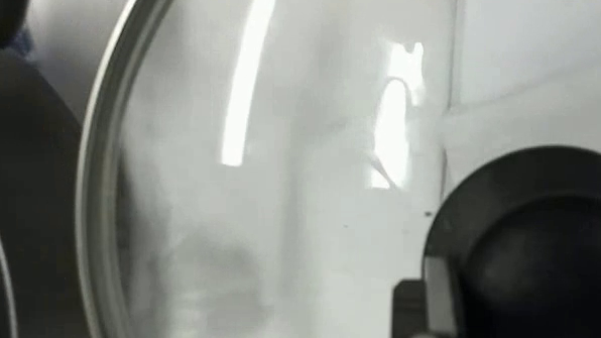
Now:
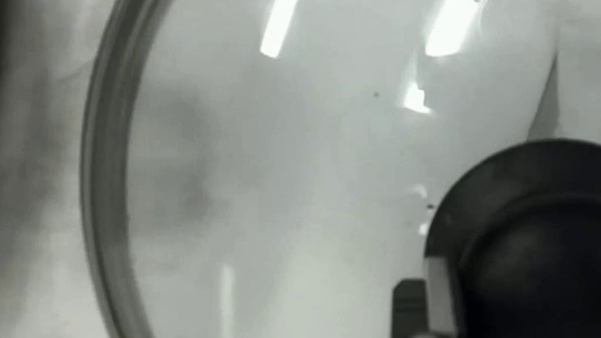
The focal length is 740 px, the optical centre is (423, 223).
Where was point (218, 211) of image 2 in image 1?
[270, 309]
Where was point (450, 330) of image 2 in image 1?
on the gripper
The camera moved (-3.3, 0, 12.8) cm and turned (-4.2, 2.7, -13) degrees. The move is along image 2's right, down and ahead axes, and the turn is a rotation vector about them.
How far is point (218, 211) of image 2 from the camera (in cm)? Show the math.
Match in image 1: (270, 309)
Lens distortion: small
Corrected for the turn = (270, 309) rotated by (4.2, -2.7, 13) degrees = (225, 215)
Disparity in x = 225 - 218 = 7 px, too small to triangulate
Depth: about 21.0 cm
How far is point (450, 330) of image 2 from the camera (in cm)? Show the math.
Match in image 1: it moves with the camera, so can't triangulate
Depth: about 13.2 cm
